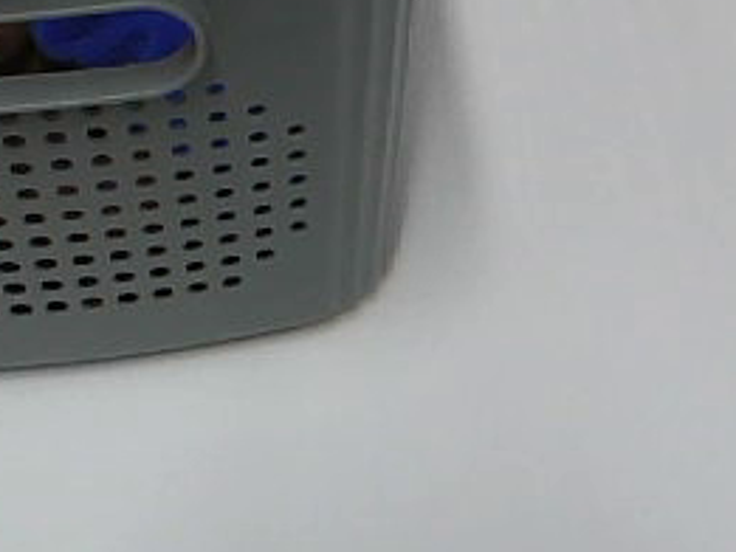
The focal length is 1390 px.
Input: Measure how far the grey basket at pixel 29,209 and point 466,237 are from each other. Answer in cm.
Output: 16.4 centimeters
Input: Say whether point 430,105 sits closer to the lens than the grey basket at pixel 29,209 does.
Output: No
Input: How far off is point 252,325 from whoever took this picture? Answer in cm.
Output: 42.8 centimeters
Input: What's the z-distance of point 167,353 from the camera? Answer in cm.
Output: 43.9 centimeters
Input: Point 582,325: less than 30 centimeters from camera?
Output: No
